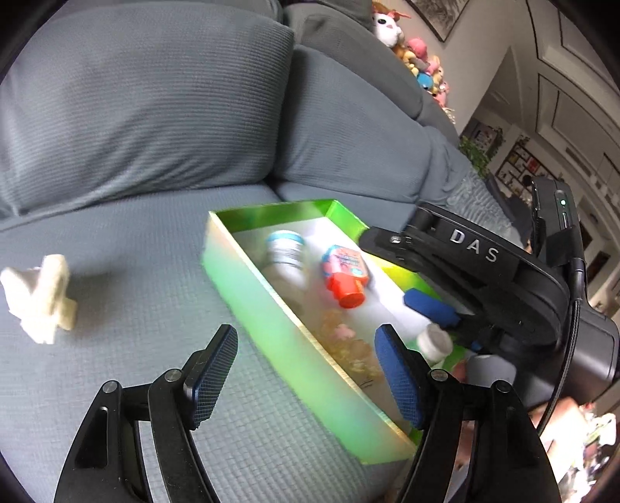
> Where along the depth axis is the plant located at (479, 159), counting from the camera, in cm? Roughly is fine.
142 centimetres
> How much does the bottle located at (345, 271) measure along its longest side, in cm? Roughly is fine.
8 centimetres
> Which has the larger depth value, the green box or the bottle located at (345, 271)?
the bottle
